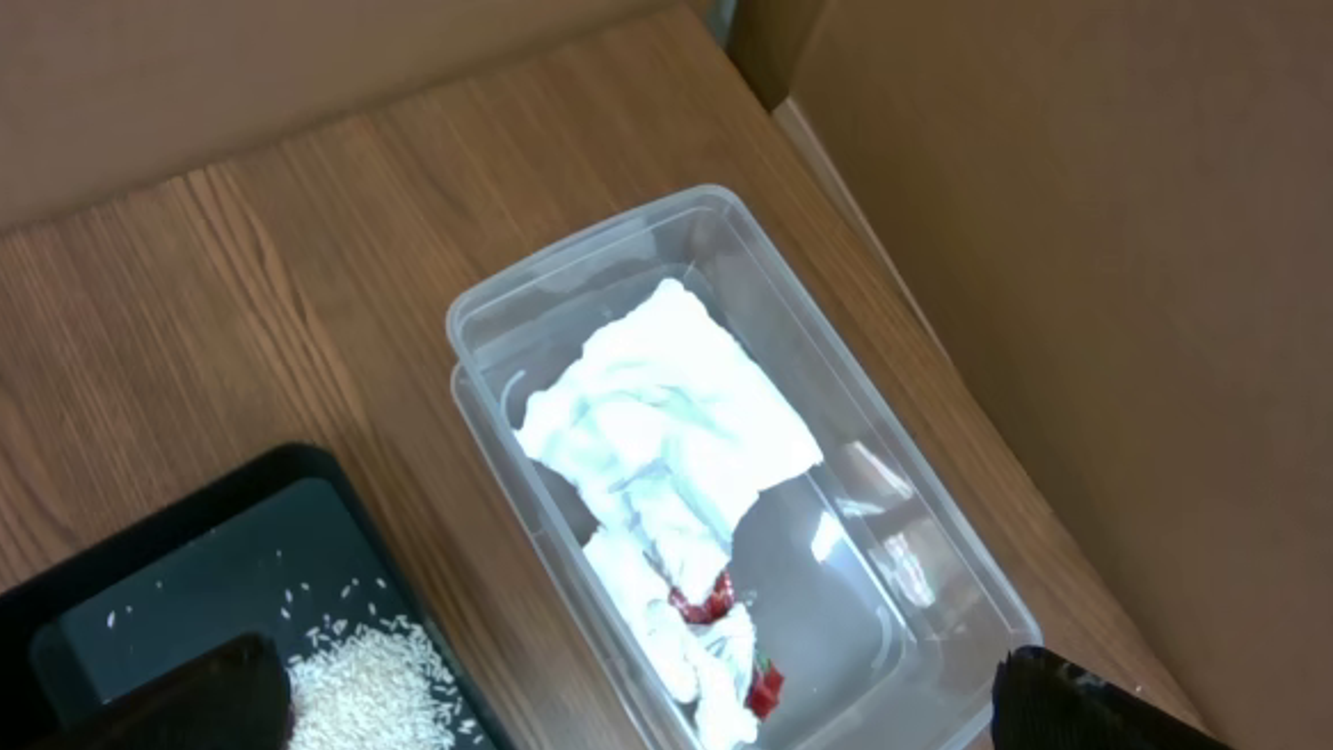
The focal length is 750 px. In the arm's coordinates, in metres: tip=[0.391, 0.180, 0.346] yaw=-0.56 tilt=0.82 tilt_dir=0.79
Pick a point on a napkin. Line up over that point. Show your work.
Napkin: at (666, 424)
Spot straight below the gripper: (496, 672)
Gap right in the picture ≈ 0.088 m
Gap up in the picture ≈ 0.142 m
Picture right, in the arm's axes = (cos(yaw), sin(yaw)) = (cos(-0.56), sin(-0.56)) = (0.847, -0.531)
Picture up, in the arm's axes = (-sin(yaw), cos(yaw)) = (0.531, 0.847)
Move = gap right × picture right + gap up × picture up = 0.088 × (0.847, -0.531) + 0.142 × (0.531, 0.847) = (0.150, 0.074) m
Target = tip + move = (0.391, 0.180) + (0.150, 0.074) = (0.541, 0.254) m
Distance to move = √(0.150² + 0.074²) = 0.167 m
Lined up before moving (within 0.02 m)? 0.167 ≥ 0.02, so no
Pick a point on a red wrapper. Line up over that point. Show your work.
Red wrapper: at (712, 604)
Spot straight below the gripper: (496, 672)
Gap right in the picture ≈ 0.114 m
Gap up in the picture ≈ 0.037 m
Picture right, in the arm's axes = (cos(yaw), sin(yaw)) = (cos(-0.56), sin(-0.56)) = (0.847, -0.531)
Picture up, in the arm's axes = (-sin(yaw), cos(yaw)) = (0.531, 0.847)
Move = gap right × picture right + gap up × picture up = 0.114 × (0.847, -0.531) + 0.037 × (0.531, 0.847) = (0.116, -0.029) m
Target = tip + move = (0.391, 0.180) + (0.116, -0.029) = (0.507, 0.151) m
Distance to move = √(0.116² + (-0.029)²) = 0.120 m
Lined up before moving (within 0.02 m)? 0.120 ≥ 0.02, so no
